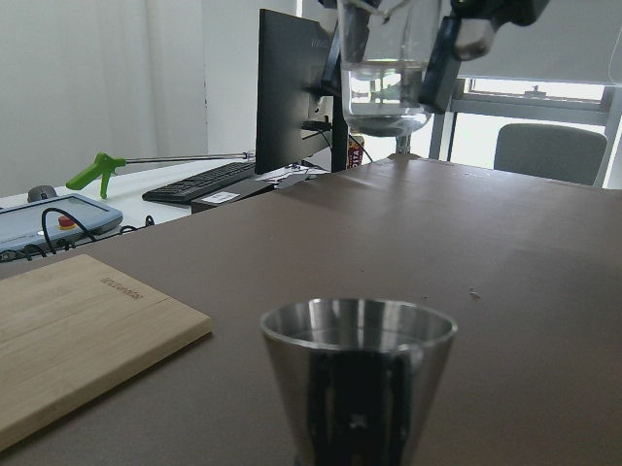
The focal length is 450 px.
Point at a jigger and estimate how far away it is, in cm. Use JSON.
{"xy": [357, 363], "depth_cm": 12.6}
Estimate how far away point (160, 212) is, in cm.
109.8
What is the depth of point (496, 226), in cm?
79.1
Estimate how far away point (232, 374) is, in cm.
39.9
